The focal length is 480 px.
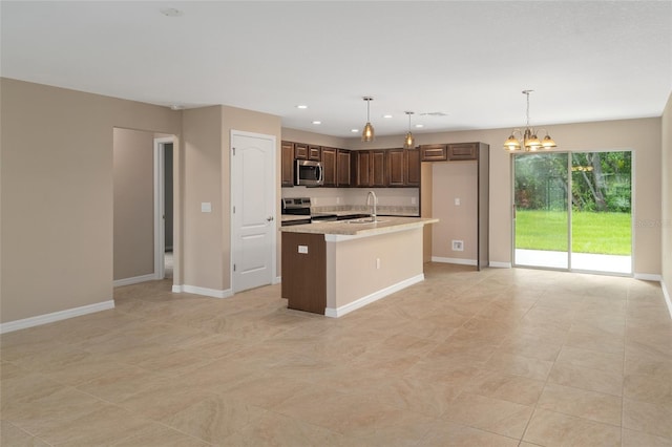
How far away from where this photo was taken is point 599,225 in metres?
8.06

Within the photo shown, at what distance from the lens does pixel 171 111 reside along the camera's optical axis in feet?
21.8

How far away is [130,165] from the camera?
7.45 m

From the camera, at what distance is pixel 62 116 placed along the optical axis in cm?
535

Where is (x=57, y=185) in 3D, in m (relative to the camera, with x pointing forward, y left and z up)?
(5.32, 3.12, 0.43)

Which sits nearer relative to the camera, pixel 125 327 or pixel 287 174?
pixel 125 327

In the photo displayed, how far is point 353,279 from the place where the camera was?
576 cm

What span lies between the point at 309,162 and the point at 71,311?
15.4 ft

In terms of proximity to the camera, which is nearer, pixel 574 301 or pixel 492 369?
pixel 492 369

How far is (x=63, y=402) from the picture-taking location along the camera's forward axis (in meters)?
3.25

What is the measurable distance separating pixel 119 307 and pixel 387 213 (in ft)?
18.9

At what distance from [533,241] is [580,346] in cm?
455

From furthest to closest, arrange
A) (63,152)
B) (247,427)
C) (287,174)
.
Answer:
(287,174) > (63,152) > (247,427)

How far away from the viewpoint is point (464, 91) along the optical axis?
5570mm

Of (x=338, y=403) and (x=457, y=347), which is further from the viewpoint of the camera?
(x=457, y=347)

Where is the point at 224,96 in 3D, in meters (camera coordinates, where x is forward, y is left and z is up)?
(5.82, 1.37, 1.56)

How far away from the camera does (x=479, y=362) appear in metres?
3.97

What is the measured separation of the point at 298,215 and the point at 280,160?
1.37 meters

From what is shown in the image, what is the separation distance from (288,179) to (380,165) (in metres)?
2.35

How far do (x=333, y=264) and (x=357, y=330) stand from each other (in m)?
0.84

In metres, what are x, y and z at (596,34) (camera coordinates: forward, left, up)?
(3.57, -1.95, 1.42)

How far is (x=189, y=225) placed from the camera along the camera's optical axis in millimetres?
6777

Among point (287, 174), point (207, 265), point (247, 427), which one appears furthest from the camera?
point (287, 174)
